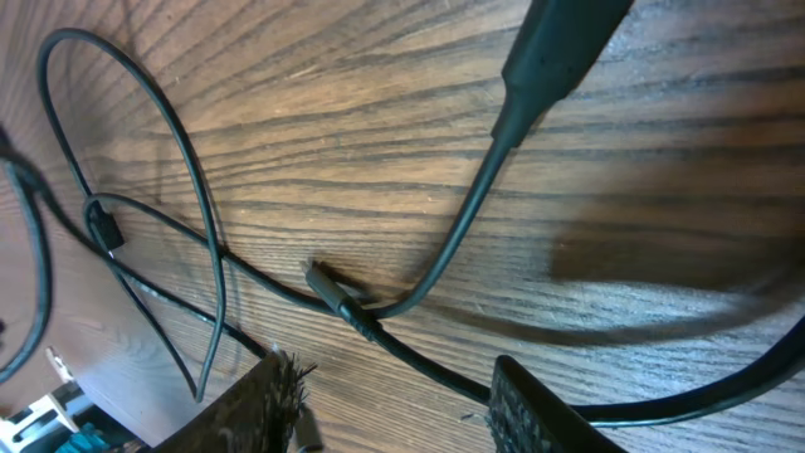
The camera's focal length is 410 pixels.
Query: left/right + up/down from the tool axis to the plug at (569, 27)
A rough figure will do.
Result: 3 cm to the right, 7 cm up.
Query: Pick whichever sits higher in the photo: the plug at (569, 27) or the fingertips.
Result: The plug at (569, 27).
